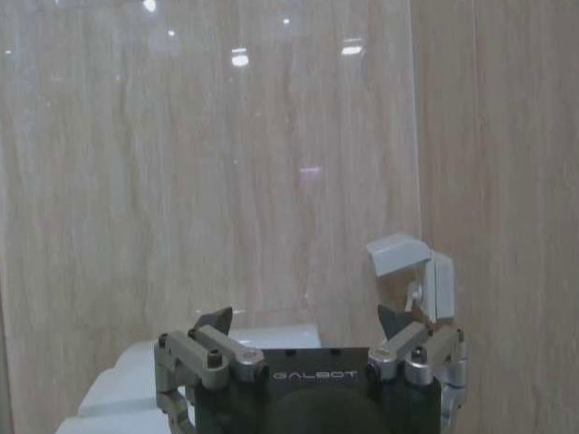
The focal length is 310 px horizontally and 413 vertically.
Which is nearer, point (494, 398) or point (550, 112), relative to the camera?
point (550, 112)

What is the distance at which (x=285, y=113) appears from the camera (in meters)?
0.726

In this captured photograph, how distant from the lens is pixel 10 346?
0.762m

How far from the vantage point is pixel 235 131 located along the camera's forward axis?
2.395ft

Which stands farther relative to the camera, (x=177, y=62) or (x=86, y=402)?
(x=177, y=62)

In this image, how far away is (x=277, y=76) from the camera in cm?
72.4

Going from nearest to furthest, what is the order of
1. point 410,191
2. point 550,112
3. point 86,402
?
1. point 550,112
2. point 86,402
3. point 410,191

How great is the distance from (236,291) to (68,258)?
41.8 cm

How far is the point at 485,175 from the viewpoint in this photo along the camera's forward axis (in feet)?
1.545

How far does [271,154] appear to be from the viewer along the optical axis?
73.0 cm

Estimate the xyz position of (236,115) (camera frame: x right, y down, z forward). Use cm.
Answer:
(-12.6, -18.0, 72.9)

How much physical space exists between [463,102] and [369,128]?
0.231m

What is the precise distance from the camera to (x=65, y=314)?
755 mm

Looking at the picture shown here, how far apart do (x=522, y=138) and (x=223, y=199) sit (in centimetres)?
57.7

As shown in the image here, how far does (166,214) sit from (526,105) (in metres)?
0.704

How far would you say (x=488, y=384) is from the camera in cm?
49.8

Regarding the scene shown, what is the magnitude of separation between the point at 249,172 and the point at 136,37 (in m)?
0.359

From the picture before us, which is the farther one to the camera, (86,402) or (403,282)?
(403,282)

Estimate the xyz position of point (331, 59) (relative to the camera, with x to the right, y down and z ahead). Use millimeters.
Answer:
(98, -277, 721)

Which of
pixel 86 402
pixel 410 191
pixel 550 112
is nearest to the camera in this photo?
pixel 550 112

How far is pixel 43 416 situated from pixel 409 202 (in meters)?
0.984

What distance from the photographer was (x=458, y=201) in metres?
0.557

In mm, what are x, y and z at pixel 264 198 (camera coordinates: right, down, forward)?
(-62, -33, 734)
